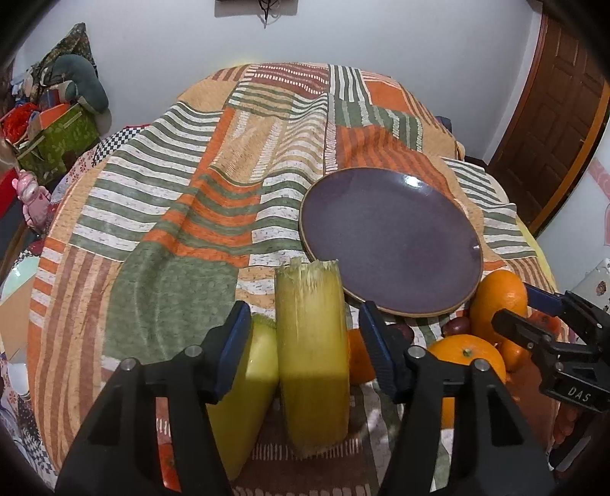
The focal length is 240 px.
I'd like the distance from the camera to the spot at pixel (x=322, y=240). Tell me briefly. The camera is 0.198 m from the spot at pixel (x=322, y=240).
Quick check: how far is the spot at pixel (x=320, y=435) from the spot at pixel (x=238, y=285)? Tell me briefly. The distance is about 0.122 m.
Please tell me the depth of the spot at pixel (x=320, y=435) as seen from the camera. Tell me briefly. It's roughly 0.089 m from the lens.
